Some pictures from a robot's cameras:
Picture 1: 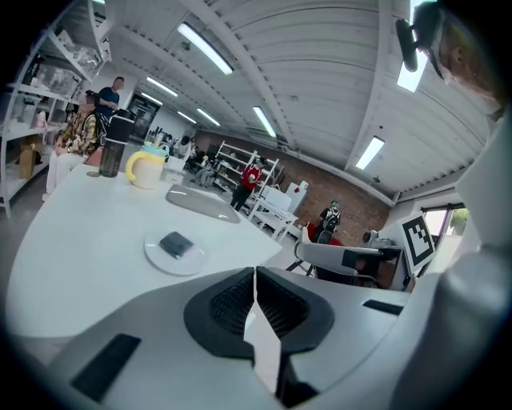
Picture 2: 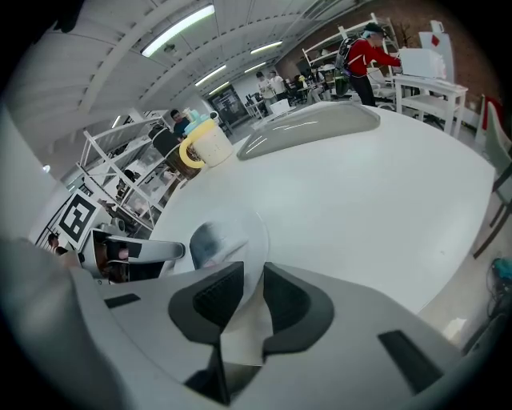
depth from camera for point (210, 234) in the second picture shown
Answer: Point (210, 234) in the second picture shown sits about 0.15 m away.
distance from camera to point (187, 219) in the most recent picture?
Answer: 0.26 m from the camera.
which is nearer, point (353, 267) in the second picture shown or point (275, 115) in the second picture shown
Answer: Point (353, 267) in the second picture shown, it seems.
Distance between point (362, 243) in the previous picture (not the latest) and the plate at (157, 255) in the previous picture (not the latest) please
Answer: Best guess: 4.51 m.
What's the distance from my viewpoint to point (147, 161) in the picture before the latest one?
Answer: 0.34 m.
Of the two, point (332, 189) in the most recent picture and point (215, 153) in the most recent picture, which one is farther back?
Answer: I'd go with point (215, 153) in the most recent picture.
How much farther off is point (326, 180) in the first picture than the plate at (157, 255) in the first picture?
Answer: by 3.38 m
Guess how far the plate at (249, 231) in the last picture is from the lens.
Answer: I'd estimate 0.15 m.
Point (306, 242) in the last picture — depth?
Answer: Point (306, 242) in the last picture sits about 0.11 m away.
